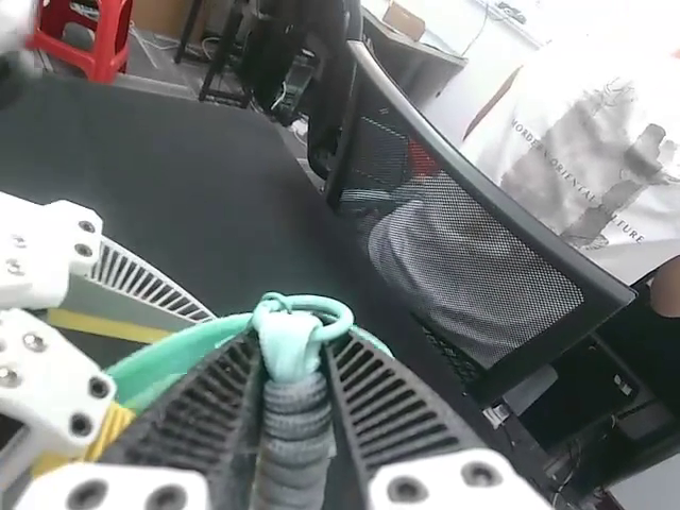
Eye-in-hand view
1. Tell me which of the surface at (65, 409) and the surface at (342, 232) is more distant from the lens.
The surface at (342, 232)
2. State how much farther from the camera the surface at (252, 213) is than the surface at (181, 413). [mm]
About 500 millimeters
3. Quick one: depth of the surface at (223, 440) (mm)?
About 84 millimeters
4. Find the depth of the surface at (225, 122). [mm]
About 711 millimeters
